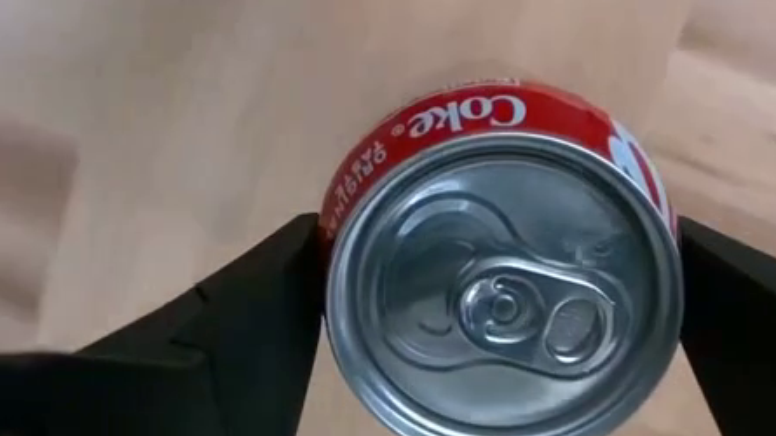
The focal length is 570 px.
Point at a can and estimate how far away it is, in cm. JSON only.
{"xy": [499, 213], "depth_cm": 8.6}
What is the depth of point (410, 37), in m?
0.206
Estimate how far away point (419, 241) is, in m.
0.087
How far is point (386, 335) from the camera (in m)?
0.088
